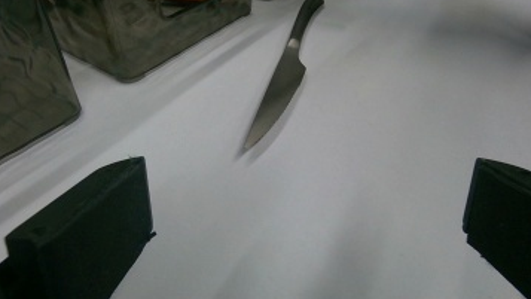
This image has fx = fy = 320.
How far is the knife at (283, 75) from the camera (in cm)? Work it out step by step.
Real size: about 2.0 cm
Edge pixels: (274, 71), (300, 82)
Size in the image = sqrt((300 - 274)^2 + (82 - 71)^2) = 28 px
Distance from the camera = focal length * real size / size in the image = 320 * 2.0 / 28 = 22.9 cm
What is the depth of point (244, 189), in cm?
16.6
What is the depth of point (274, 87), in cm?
21.9
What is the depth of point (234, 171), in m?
0.174
